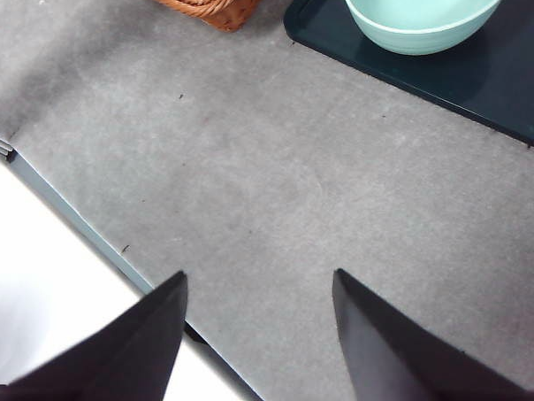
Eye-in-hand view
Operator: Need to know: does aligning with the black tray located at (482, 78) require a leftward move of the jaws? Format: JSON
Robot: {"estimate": false}
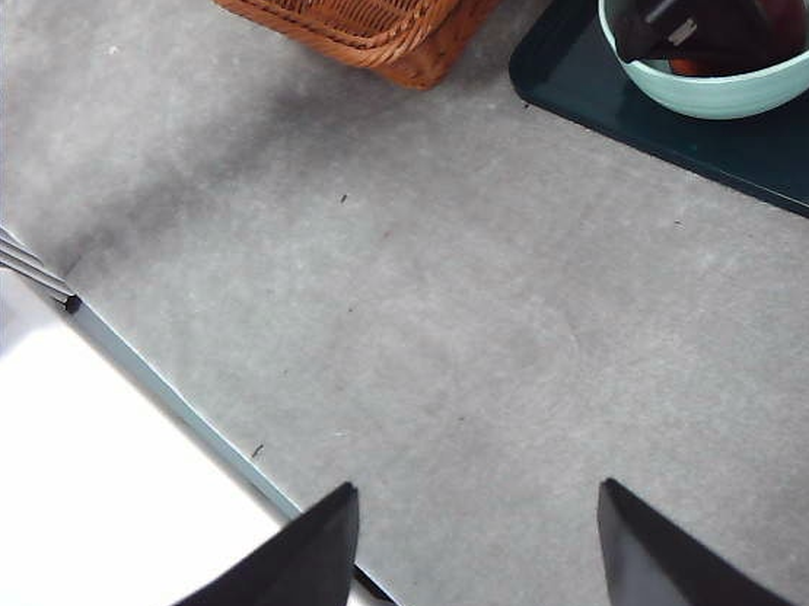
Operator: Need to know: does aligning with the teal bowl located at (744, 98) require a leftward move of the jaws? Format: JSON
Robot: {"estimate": false}
